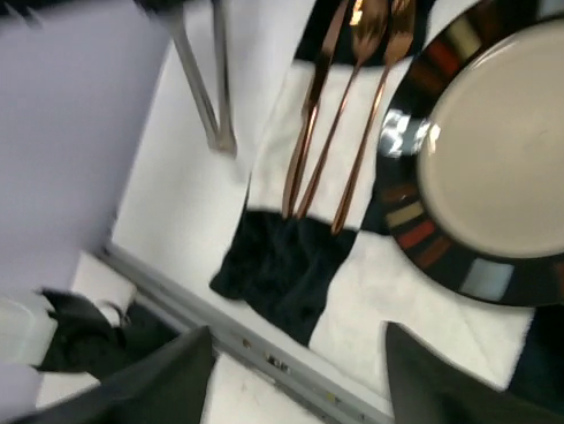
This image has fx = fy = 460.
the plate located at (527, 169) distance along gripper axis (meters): 0.164
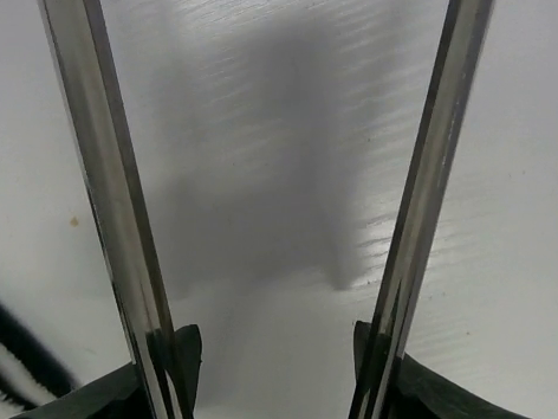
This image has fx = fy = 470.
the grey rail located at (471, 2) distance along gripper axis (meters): 0.056
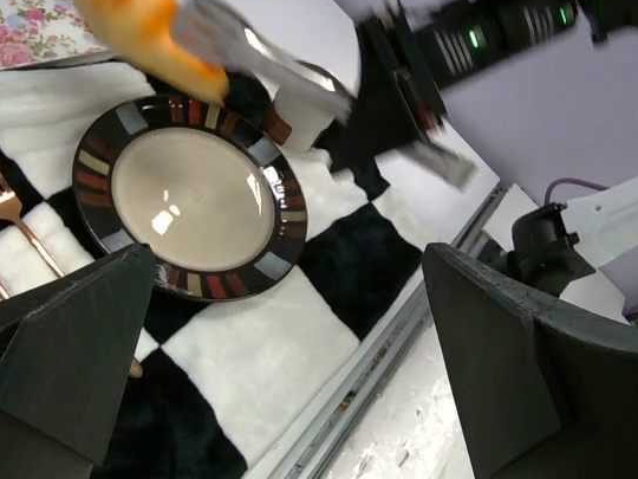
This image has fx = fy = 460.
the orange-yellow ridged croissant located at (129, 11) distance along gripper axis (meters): 0.255
